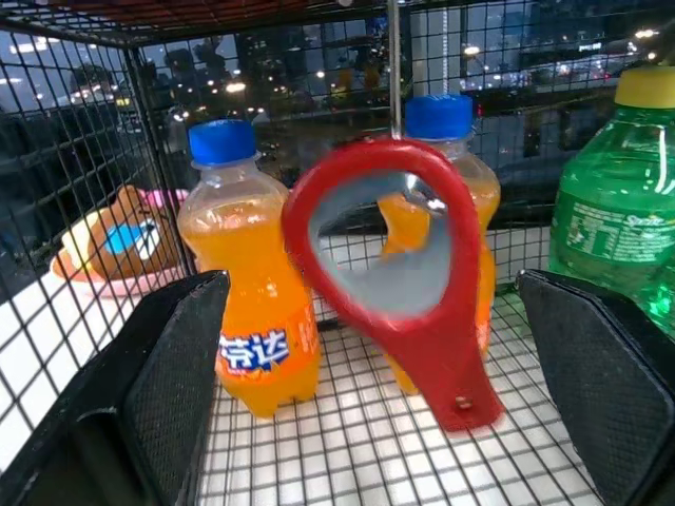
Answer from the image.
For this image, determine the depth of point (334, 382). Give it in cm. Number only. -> 27.1
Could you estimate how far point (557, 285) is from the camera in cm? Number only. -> 8.6
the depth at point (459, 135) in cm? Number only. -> 19.2
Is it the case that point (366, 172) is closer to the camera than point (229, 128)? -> yes
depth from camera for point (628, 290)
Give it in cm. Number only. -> 23.3
